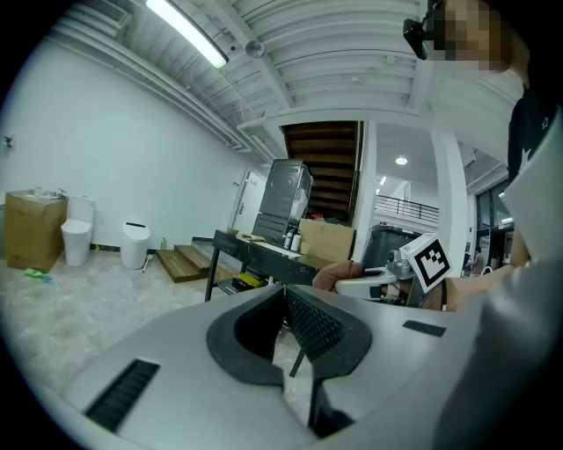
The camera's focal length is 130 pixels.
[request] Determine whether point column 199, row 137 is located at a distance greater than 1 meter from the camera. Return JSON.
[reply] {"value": true}
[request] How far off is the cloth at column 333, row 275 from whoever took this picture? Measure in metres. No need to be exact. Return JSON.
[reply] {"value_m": 0.2}
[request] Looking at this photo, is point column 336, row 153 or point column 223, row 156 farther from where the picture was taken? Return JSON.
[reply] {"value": "point column 223, row 156"}
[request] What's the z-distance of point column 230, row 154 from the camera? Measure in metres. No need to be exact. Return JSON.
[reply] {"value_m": 2.9}
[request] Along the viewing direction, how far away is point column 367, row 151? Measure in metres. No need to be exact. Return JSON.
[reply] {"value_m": 1.4}
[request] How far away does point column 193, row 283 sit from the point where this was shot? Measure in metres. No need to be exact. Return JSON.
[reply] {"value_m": 1.5}
